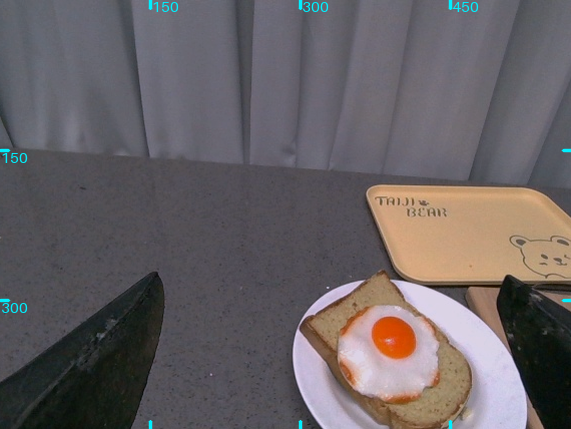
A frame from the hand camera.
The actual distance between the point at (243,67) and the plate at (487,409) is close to 564mm.
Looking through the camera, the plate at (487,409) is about 333mm away.
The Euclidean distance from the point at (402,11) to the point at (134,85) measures 444mm.
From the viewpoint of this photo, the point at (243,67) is 648mm away.
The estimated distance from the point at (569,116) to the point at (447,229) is 319mm.
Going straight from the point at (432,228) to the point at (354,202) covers 127mm.
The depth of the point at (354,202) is 647mm.
